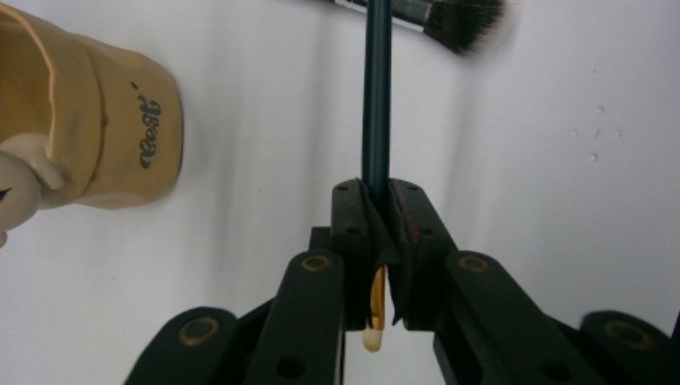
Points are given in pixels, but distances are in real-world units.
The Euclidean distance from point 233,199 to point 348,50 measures 103 millimetres.
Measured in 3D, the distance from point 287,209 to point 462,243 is 96 millimetres.
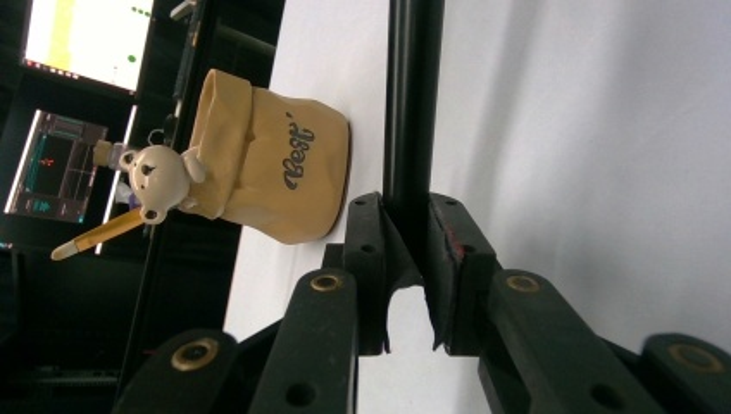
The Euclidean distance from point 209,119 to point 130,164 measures 40 millimetres.
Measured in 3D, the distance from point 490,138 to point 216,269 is 1673 millimetres.
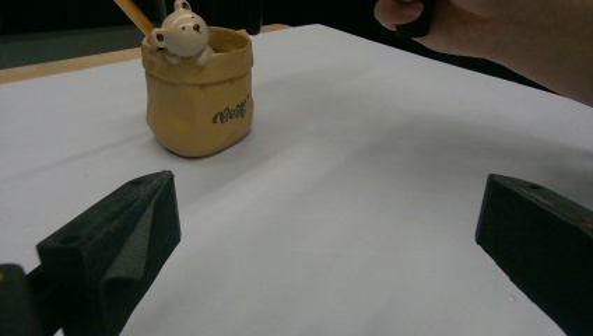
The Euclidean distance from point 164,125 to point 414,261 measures 193 millimetres.
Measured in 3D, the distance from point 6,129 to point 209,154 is 165 millimetres.
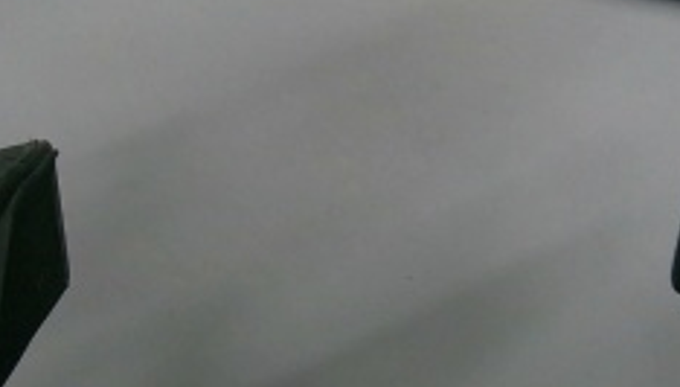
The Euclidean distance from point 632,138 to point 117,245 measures 108 millimetres.
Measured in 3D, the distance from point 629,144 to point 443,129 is 39 millimetres.
